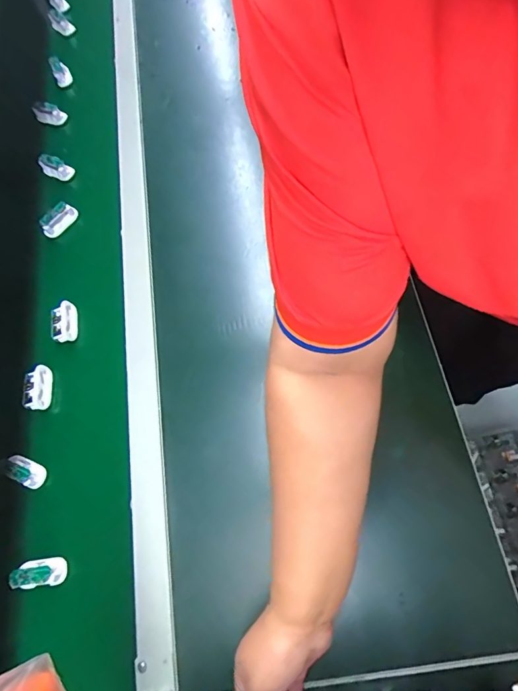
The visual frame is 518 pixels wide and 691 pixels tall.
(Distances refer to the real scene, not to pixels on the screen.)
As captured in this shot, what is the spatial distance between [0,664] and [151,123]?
0.93 m

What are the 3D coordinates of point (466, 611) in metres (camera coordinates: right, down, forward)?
(0.208, 0.266, 0.417)

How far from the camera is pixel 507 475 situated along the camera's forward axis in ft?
3.20

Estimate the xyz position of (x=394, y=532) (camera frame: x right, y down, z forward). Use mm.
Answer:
(147, 202, 452)

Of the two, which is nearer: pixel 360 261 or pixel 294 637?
pixel 360 261

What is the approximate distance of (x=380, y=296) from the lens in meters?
0.28

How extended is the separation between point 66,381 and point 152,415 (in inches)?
5.58

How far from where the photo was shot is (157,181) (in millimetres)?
718

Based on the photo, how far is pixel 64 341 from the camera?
1.925 feet

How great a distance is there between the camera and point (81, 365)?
1.990ft

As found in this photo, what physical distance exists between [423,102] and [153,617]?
0.52 m

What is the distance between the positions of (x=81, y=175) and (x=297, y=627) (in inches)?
29.26

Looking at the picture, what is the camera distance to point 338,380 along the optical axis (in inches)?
12.74

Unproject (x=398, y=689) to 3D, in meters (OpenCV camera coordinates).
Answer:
(0.132, 0.325, 0.395)

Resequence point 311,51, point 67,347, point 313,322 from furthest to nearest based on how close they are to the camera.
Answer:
point 67,347
point 313,322
point 311,51

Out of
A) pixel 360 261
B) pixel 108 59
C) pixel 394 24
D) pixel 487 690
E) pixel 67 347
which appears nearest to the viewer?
pixel 394 24

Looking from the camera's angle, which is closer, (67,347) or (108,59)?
(67,347)

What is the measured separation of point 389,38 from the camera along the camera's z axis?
0.545 feet

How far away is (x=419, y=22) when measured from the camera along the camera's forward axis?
0.16 meters

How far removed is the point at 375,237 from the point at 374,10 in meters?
0.11

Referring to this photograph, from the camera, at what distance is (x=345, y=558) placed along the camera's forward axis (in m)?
0.34

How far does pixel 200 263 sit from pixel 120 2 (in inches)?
22.55

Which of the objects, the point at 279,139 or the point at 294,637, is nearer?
the point at 279,139
